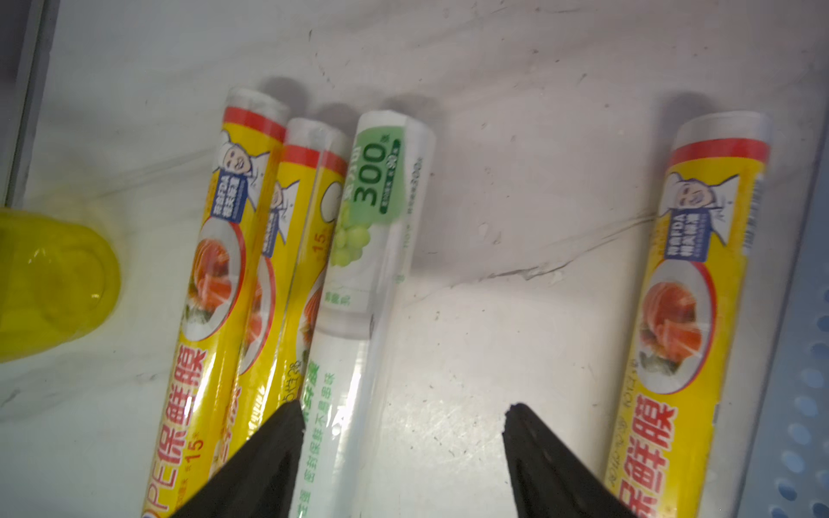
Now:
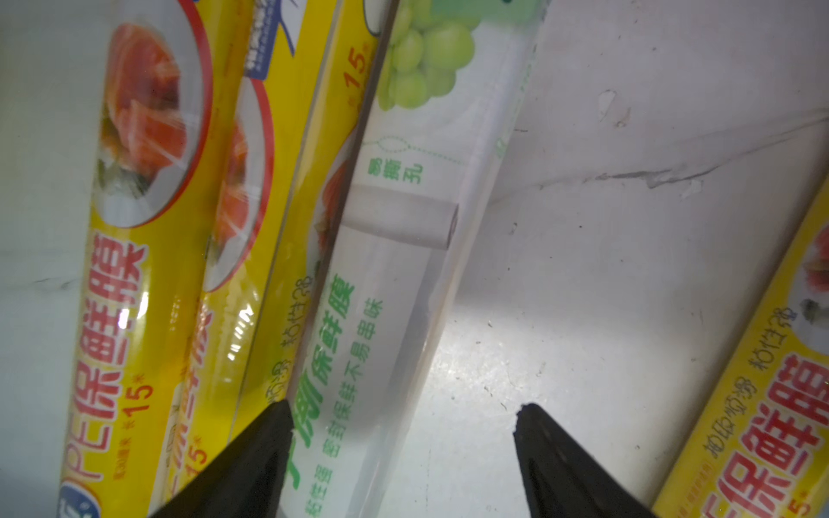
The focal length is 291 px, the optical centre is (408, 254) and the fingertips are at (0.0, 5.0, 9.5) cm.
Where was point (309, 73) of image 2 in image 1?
[293, 251]
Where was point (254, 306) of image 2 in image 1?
[264, 383]
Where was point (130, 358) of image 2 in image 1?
[192, 421]
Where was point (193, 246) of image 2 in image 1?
[232, 348]
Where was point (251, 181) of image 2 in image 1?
[263, 309]
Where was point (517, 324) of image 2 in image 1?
[451, 384]
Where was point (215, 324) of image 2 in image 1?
[242, 395]
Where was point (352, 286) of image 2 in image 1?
[318, 366]
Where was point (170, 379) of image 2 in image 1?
[214, 436]
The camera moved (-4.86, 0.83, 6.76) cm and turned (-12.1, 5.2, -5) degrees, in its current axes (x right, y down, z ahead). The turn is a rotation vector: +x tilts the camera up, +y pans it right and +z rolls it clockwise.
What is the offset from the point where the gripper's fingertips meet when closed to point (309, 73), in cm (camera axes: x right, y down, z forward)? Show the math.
In image 1: (293, 251)
Lens distortion: small, but non-square pixels can throw off triangulation
Depth ≈ 8.7 cm
Right of the camera ≈ -2.9 cm
Down from the camera ≈ -5.1 cm
From the fingertips = (right, down, depth) − fingertips = (-2.9, -5.1, 8.7) − (0.0, 5.0, 9.5) = (-2.9, -10.1, -0.8) cm
If I closed now, would that point be between the fingertips? no
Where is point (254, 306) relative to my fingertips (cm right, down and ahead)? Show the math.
In image 1: (264, 383)
Lens distortion: small
Without the rotation = (264, 383) rotated by (12.1, -5.2, 5) degrees = (232, 306)
Shift in x = 232 − 254 = -22 px
Pixels from centre = 232 − 408 = -176 px
Depth = (focal length × move right − pixels from centre × move ahead) / shift = (291 × (-4.86) − (-176) × 6.76) / (-22) = (-1414.26 − (-1189.76)) / (-22) = -224.5 / (-22) = 10.2 cm
Right of the camera = (x − centre x) × depth / focal length = (254 − 408) × 10.2 / 291 = -5.4 cm
Down from the camera = (y − centre y) × depth / focal length = (306 − 254) × 10.2 / 291 = 1.8 cm
From the fingertips = (right, down, depth) − fingertips = (-5.4, 1.8, 10.2) − (0.0, 5.0, 9.5) = (-5.4, -3.2, 0.7) cm
If I closed now, would that point be between the fingertips? no
